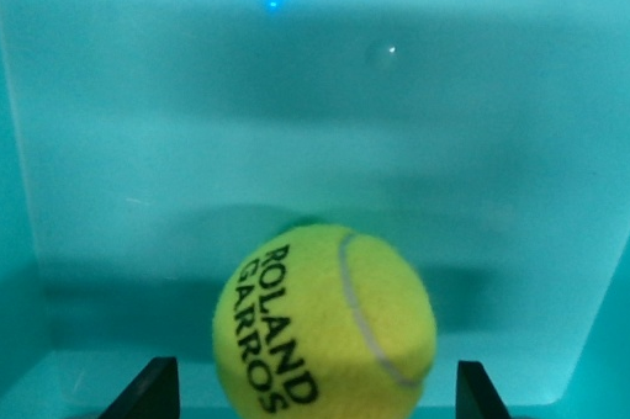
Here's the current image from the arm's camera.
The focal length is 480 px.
- The gripper should point straight at the blue bin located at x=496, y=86. How far must it move in each in-plane direction?
- 58 mm to the right, 97 mm up.
- The gripper should point straight at the tennis ball. How far must it move in each in-plane direction?
- 3 mm to the right, 33 mm up.
